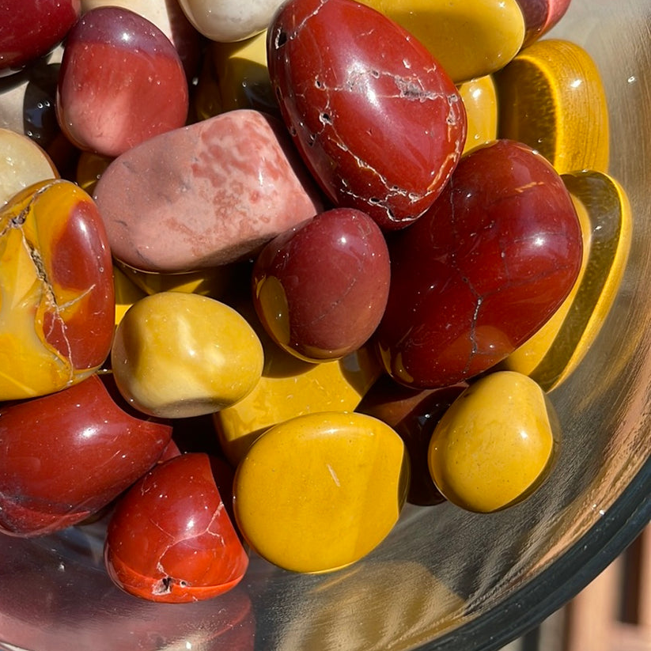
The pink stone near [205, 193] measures 1.6 cm across.
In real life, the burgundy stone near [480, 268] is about 3.0 cm long.
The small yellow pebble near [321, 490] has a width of 2.1 cm.
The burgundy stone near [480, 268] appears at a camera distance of 14.4 cm.
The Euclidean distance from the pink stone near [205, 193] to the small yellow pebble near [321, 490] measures 3.7 cm.
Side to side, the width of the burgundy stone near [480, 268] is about 1.9 cm.
